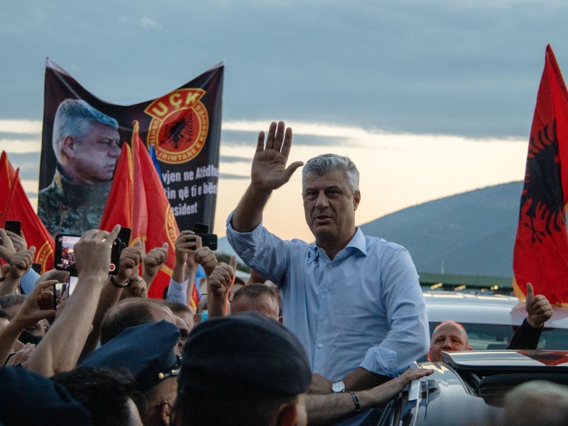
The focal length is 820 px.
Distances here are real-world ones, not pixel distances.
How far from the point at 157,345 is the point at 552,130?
21.9ft

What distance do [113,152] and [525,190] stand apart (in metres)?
8.60

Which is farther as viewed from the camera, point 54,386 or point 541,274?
point 541,274

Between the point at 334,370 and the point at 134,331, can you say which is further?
the point at 334,370

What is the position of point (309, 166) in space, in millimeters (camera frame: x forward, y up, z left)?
(3974, 225, -126)

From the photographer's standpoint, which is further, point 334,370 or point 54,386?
point 334,370

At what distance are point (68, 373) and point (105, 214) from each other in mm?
7954

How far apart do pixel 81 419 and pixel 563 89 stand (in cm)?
760

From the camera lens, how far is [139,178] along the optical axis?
994 cm

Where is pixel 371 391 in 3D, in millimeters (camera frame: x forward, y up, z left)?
(3359, -731, -358)

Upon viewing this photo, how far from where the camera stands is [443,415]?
3.02 m

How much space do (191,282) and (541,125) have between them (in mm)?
4228

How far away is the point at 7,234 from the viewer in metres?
6.83

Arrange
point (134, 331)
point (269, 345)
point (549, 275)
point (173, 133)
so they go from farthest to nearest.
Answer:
point (173, 133), point (549, 275), point (134, 331), point (269, 345)

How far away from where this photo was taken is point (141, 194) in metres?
9.80

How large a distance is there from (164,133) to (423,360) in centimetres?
850

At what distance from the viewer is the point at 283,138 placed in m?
3.90

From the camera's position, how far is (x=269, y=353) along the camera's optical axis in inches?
68.8

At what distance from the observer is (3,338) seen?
148 inches

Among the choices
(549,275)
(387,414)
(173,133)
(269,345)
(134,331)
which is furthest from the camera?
(173,133)

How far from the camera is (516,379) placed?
3.43 m

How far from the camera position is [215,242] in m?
5.44

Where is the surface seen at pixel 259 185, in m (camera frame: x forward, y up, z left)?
(3.79, 0.13, 0.11)
